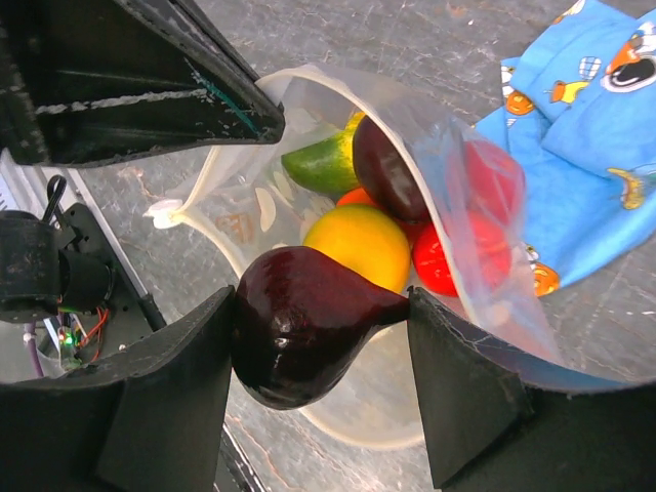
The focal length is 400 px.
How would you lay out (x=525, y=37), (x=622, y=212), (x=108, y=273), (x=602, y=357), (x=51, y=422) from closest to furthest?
(x=51, y=422), (x=622, y=212), (x=602, y=357), (x=525, y=37), (x=108, y=273)

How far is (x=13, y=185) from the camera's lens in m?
0.505

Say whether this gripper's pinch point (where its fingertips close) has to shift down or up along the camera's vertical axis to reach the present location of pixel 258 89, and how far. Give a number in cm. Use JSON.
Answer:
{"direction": "up", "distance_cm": 7.1}

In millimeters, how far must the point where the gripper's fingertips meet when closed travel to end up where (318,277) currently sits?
26

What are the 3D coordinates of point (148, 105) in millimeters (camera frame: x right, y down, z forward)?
(-57, -45, 126)

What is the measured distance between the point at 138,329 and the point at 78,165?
1.063ft

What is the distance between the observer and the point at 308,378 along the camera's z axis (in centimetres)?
11.2

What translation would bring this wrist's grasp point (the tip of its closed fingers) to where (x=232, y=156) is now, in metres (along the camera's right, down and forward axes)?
(-0.041, -0.058, 0.030)

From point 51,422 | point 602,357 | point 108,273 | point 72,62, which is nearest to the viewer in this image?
point 51,422

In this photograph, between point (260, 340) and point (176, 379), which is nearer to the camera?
point (176, 379)

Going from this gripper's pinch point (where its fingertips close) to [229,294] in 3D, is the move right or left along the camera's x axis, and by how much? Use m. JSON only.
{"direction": "left", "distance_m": 0.031}

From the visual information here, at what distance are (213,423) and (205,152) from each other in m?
0.380

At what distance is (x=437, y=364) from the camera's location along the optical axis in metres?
0.107

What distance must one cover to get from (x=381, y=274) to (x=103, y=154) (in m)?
0.171

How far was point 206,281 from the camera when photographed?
0.414 meters

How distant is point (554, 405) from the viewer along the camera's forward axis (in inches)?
2.06

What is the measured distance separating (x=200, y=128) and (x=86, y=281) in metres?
0.328

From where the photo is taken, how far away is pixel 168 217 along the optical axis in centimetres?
18.0

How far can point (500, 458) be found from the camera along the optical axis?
0.070 m

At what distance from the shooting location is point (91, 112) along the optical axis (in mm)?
122

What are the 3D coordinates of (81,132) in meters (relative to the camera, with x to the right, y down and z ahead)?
(-0.079, -0.037, 0.126)

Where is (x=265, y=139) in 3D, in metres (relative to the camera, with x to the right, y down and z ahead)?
(-0.024, -0.041, 0.152)

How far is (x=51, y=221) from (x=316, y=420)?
43.4 cm

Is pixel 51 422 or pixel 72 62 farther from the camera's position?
pixel 72 62

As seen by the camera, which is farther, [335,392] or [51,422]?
[335,392]

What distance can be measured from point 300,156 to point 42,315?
0.264 metres

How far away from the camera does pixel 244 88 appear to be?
0.130 meters
